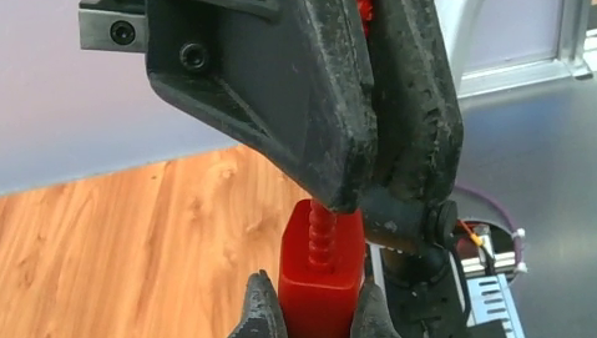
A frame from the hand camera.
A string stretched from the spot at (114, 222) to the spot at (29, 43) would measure 25.1 centimetres.
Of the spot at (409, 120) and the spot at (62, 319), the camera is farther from the spot at (62, 319).
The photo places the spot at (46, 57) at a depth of 73.5 centimetres.
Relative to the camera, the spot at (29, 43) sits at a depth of 72.2 centimetres.
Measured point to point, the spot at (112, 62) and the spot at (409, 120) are 72.7 centimetres apart.
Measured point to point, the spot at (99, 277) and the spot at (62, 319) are 6.3 centimetres apart.
